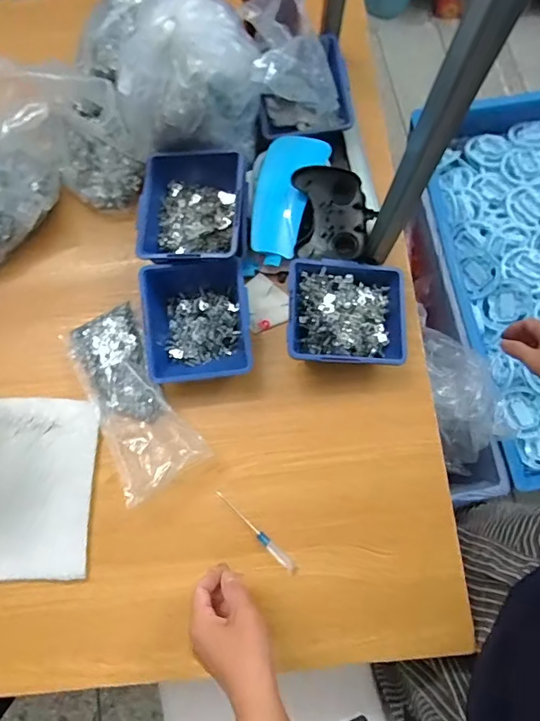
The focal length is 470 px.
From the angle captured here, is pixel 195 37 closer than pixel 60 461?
Yes

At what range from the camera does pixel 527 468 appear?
0.854 m

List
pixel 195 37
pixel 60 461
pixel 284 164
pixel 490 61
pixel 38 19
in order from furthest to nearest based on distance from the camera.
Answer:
pixel 38 19
pixel 284 164
pixel 60 461
pixel 195 37
pixel 490 61

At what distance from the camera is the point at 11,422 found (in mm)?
572

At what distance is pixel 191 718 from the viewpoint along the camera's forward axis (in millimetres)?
697

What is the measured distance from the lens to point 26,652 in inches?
20.24

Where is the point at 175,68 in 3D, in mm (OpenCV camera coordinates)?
(-101, -311, 506)

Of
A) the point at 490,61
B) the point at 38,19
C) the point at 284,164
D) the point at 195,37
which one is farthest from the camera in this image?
the point at 38,19

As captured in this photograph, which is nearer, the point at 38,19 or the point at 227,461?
the point at 227,461

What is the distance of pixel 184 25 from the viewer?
494 mm

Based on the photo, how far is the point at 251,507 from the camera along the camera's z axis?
1.798 feet

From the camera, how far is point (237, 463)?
22.13 inches

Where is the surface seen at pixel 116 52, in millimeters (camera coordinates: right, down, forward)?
(-180, -361, 556)

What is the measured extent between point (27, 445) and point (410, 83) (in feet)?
4.496

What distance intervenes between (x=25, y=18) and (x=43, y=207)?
368 millimetres

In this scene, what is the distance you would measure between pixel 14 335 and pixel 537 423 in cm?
89.3

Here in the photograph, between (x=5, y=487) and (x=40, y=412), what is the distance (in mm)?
93

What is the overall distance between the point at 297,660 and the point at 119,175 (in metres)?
0.617

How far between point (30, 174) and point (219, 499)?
470 mm

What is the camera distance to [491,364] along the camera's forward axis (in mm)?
938

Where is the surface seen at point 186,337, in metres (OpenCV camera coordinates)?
(-0.103, -0.028, 0.585)

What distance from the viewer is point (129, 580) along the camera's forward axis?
1.739 feet

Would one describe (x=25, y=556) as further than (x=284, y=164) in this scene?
No
